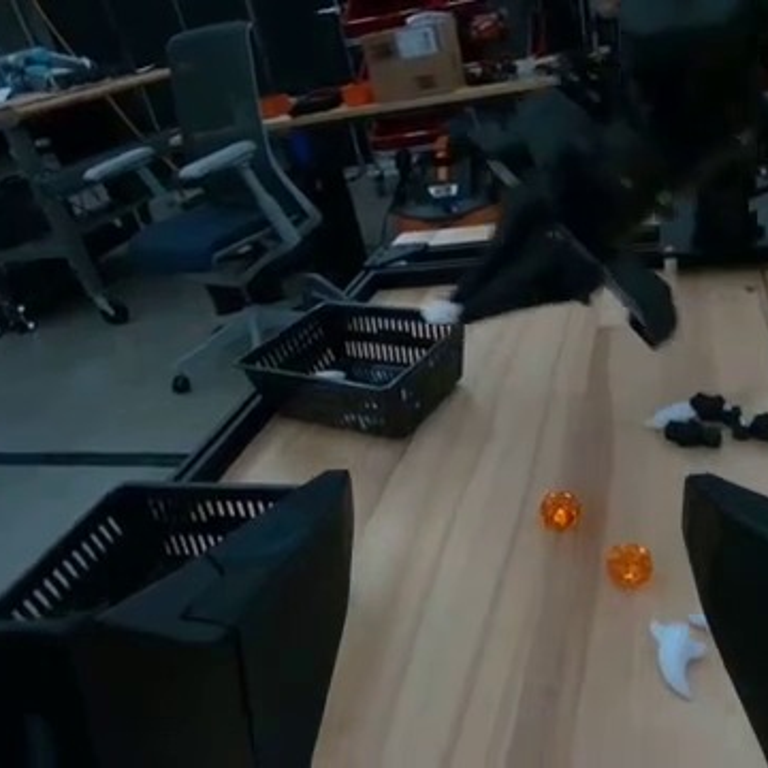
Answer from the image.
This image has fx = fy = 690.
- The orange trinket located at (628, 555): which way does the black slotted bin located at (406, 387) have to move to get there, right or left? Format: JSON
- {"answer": "right"}
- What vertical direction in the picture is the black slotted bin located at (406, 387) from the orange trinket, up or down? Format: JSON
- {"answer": "up"}
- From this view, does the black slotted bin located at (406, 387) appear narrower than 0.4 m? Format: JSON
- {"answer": true}
